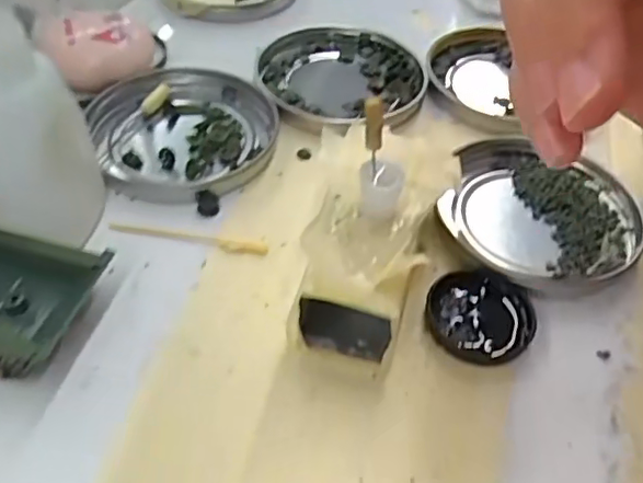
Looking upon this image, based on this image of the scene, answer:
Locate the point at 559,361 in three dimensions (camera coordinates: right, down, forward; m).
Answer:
(0.077, 0.039, 0.210)

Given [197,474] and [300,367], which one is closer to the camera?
[197,474]

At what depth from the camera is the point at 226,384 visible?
0.200m

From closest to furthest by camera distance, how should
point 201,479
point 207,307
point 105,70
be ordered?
point 201,479, point 207,307, point 105,70

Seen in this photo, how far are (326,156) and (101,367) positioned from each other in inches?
3.98

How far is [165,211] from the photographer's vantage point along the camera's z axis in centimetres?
24.9

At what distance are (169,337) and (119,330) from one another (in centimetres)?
1.6

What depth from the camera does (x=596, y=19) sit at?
11.7 centimetres

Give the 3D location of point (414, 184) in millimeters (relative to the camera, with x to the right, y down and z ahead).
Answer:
(31, -19, 216)

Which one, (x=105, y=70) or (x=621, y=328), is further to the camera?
(x=105, y=70)

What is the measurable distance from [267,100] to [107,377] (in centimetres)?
14.2

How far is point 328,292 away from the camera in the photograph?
0.186m

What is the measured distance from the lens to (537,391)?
0.202m

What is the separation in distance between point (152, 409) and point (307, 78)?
180 mm

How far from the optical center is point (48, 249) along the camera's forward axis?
0.210m

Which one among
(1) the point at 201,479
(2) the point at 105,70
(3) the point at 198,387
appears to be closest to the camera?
(1) the point at 201,479

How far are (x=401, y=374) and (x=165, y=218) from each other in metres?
0.107

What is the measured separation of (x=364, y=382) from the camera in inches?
7.98

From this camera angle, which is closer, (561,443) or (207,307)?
(561,443)

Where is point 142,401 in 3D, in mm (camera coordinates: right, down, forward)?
(-54, 48, 196)

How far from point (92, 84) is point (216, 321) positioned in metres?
0.133

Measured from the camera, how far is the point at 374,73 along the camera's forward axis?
0.316 metres

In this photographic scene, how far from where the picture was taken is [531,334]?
214 mm
